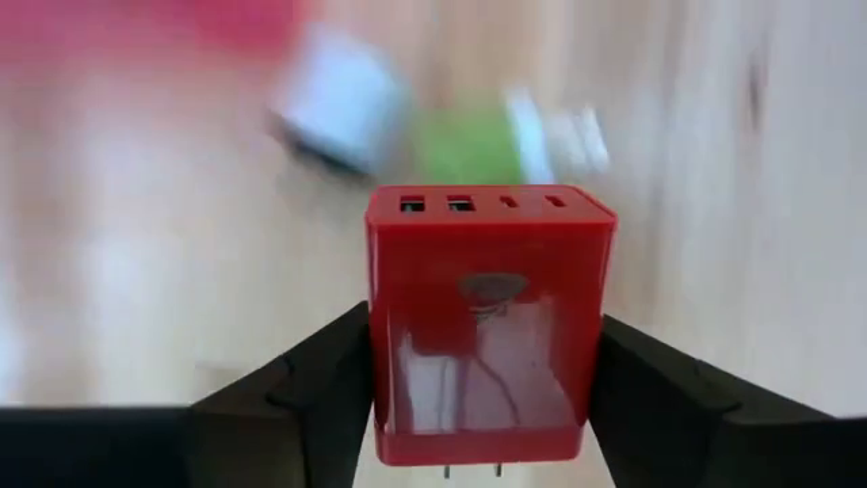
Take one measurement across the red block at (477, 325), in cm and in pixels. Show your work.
Actual size ≈ 4.3 cm
Endpoints: (370, 325), (600, 325)
Size in pixels = 600 - 370 = 230 px
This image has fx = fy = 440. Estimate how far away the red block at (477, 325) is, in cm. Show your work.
Distance = focal length * actual size / size in pixels = 440 * 4.3 / 230 = 8.2 cm
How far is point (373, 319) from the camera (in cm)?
8.2
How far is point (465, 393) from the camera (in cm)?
8.5
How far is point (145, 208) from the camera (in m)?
0.175
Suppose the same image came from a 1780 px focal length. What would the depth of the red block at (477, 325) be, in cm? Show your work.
Distance = focal length * actual size / size in pixels = 1780 * 4.3 / 230 = 33.3 cm
